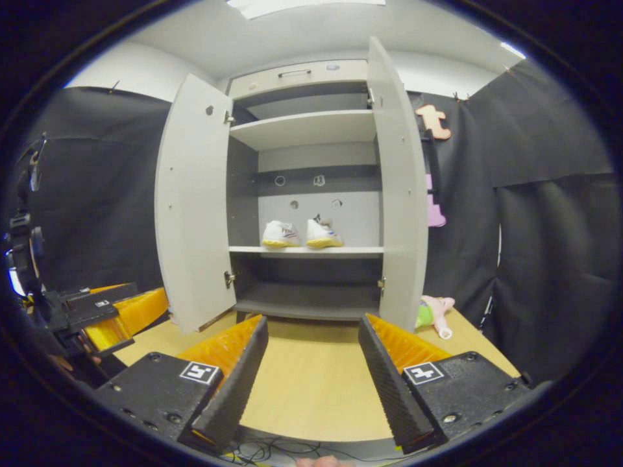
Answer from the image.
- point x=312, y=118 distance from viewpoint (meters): 0.540
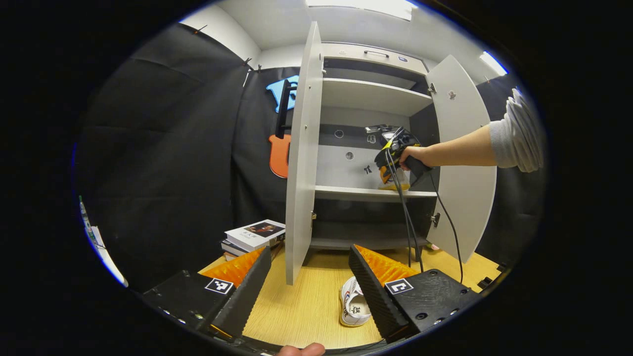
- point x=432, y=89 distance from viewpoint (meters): 0.413
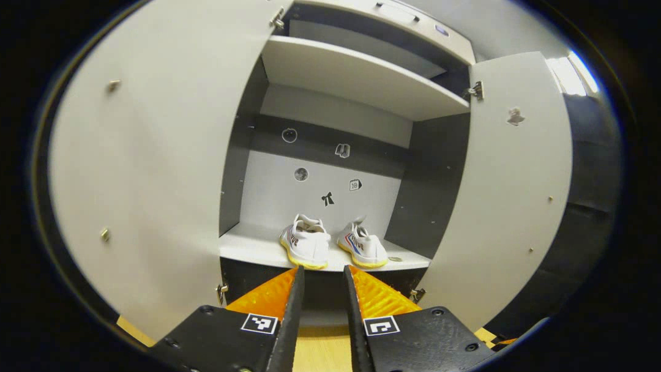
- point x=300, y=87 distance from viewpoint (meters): 0.509
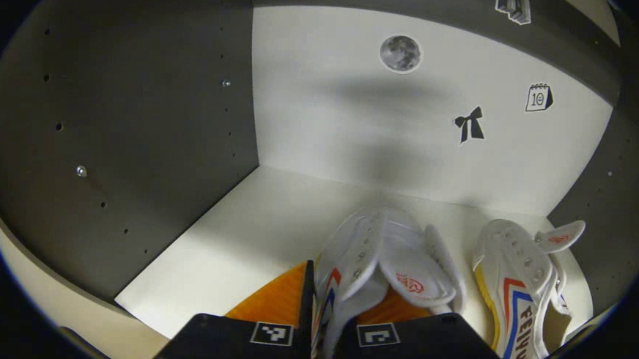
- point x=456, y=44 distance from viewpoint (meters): 0.155
